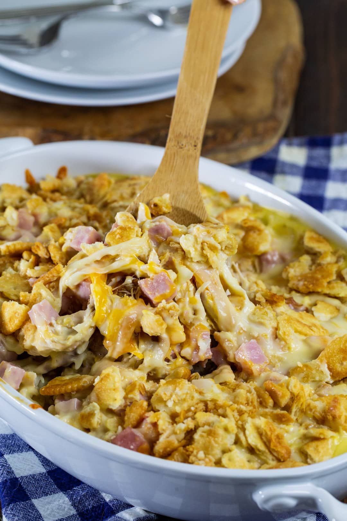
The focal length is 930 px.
Input: how long is the diced ham cube near 197,344
Answer in centimetres.
Output: 2.8
Input: Verify: width of the diced ham cube near 197,344 > 3 cm? Return a boolean.
Output: False
Input: Work out how far the buttery cracker piece near 67,384 is from the camera's viewpoint. Answer in centimetres.
Output: 61.9
Input: Compute the real length of the buttery cracker piece near 67,384. Answer in centimetres.
Output: 3.8
Input: Calculate the distance from the spoon head near 178,198 to the buttery cracker piece near 67,384. Answer in centimetres.
Output: 18.0
Input: The diced ham cube near 197,344 is how far from the camera in centimetres?
Output: 64.4
